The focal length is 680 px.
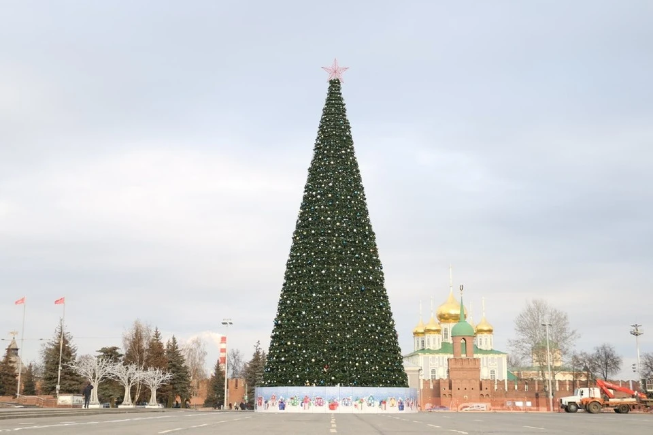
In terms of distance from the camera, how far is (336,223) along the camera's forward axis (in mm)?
44875

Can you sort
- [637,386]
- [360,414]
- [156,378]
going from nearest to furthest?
[360,414] → [637,386] → [156,378]

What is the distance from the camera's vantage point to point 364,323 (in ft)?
142

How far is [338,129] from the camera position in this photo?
47.7 m

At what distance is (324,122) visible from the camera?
1890 inches

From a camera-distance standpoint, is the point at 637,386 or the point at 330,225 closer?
the point at 330,225

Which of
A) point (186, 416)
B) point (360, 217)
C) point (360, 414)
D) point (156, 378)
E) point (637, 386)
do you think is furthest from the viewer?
point (156, 378)

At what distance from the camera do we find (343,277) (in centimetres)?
4388

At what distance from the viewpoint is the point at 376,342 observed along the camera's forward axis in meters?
43.7

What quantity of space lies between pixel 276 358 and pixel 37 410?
15950mm

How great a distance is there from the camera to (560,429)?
796 inches

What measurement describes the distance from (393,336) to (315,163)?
1281 cm

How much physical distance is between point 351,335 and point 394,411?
5583 millimetres

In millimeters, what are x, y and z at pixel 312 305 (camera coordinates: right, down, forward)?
(-889, 5594, 43312)

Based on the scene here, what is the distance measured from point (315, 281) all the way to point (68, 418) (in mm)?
20848

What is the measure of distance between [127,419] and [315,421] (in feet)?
23.1

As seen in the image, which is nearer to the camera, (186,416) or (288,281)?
(186,416)

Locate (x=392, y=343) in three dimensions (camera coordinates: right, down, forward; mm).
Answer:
(4347, 8248, 44531)

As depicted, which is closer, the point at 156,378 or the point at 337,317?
the point at 337,317

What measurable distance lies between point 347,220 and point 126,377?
31.9 m

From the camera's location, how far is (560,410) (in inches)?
2731

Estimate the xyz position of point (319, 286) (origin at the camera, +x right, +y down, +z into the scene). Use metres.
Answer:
(-0.46, 4.45, 43.59)

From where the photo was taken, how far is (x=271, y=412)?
4006 cm
